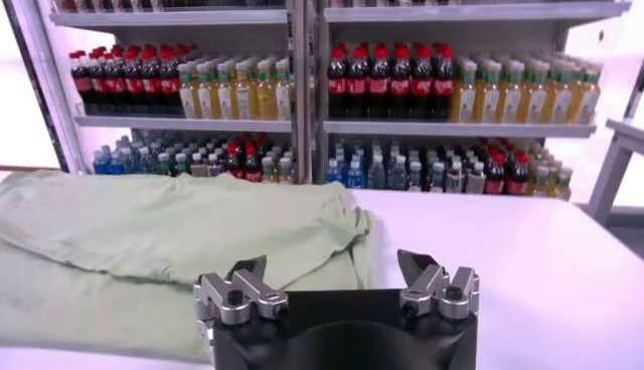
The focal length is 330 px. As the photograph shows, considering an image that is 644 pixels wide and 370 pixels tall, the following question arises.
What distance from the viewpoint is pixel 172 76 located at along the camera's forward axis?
3.932 ft

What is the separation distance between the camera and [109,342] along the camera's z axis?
0.25 m

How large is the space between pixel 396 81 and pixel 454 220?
31.31 inches

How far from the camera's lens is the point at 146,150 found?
52.10 inches

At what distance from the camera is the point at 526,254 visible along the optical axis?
13.75 inches

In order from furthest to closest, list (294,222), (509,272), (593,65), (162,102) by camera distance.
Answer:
(162,102) → (593,65) → (294,222) → (509,272)

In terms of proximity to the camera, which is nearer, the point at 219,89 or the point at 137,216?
the point at 137,216

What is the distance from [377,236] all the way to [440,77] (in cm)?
86.7

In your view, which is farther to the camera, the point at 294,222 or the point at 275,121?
the point at 275,121

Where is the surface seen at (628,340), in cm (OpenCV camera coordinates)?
(23.1, 11.6, 25.4)

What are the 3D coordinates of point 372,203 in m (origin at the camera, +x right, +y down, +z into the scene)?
(0.063, 0.020, 0.453)

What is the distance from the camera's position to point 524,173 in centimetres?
112.6

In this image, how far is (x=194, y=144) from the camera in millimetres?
1428

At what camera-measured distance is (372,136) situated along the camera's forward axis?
1.38 meters

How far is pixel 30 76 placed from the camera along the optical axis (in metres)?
1.16

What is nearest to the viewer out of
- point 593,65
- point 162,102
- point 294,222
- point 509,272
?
point 509,272

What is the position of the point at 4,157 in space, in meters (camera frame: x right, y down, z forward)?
(-2.111, -0.207, 2.180)

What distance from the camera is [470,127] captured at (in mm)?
1095

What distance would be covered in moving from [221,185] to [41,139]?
2.29 meters

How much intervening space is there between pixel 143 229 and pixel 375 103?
35.70 inches

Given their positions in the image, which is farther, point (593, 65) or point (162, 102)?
point (162, 102)

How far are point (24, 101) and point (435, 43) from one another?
2334 millimetres

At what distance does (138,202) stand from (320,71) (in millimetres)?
834
